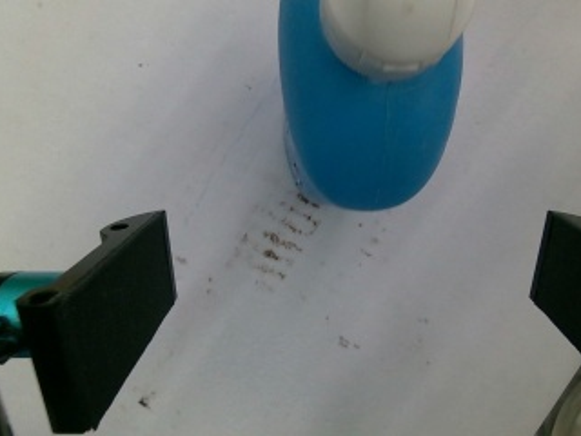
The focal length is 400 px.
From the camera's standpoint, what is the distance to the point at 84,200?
0.888 feet

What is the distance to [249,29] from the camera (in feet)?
0.867

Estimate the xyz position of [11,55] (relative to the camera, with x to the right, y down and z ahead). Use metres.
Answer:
(-0.178, -0.104, 0.265)

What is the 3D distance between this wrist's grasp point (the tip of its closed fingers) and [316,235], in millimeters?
160

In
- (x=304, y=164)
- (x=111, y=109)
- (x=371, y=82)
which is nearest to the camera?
(x=371, y=82)

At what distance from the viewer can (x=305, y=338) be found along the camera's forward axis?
0.277 m

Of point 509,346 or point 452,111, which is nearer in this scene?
point 452,111

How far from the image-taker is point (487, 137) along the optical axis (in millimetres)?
268

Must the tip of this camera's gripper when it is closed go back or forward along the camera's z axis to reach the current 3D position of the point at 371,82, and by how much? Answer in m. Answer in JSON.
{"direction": "back", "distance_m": 0.019}

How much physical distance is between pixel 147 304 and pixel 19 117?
0.241 m

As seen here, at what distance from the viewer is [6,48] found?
0.264 m

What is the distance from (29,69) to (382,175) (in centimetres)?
26.0

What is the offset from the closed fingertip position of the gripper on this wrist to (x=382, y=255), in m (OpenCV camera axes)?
(0.047, 0.019, 0.161)

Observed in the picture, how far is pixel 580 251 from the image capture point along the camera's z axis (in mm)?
82

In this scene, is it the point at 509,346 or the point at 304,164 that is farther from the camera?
the point at 509,346

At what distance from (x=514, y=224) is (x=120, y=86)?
28.7 centimetres

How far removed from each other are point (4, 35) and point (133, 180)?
12.1 cm

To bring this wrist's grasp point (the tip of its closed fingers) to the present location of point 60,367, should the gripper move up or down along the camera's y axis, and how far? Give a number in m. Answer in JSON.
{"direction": "down", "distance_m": 0.017}

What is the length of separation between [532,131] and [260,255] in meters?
0.212

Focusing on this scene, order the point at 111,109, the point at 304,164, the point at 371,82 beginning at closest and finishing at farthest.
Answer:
the point at 371,82 < the point at 304,164 < the point at 111,109

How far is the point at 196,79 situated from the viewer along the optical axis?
266 mm

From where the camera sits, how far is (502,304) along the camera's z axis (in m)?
0.276

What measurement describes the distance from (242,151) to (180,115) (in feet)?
0.154

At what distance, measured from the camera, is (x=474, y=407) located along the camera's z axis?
11.05 inches

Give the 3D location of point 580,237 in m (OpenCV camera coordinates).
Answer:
(0.064, 0.004, 0.082)

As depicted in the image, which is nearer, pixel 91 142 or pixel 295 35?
pixel 295 35

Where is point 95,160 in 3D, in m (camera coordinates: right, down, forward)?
(-0.128, -0.038, 0.269)
